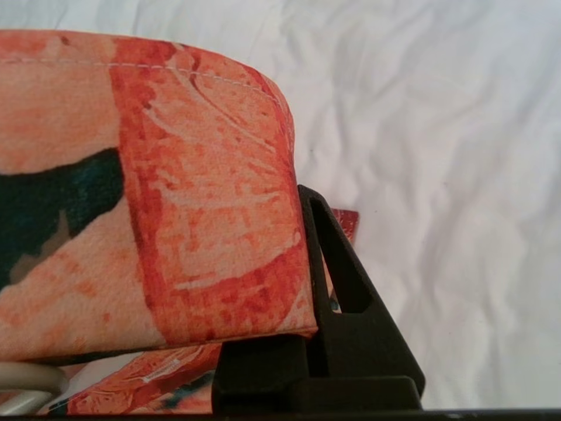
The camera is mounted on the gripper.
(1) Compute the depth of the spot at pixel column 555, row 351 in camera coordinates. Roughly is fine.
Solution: 26 cm
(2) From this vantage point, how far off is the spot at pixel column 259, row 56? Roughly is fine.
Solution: 33 cm
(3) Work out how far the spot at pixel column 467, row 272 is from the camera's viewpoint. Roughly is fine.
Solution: 28 cm
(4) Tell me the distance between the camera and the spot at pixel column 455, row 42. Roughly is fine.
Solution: 28 cm
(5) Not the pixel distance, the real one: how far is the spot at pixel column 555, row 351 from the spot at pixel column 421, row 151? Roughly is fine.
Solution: 16 cm
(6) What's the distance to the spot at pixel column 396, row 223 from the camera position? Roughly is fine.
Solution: 30 cm
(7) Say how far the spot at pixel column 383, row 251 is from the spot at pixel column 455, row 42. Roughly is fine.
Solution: 16 cm
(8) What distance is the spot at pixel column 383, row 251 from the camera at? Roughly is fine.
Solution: 30 cm
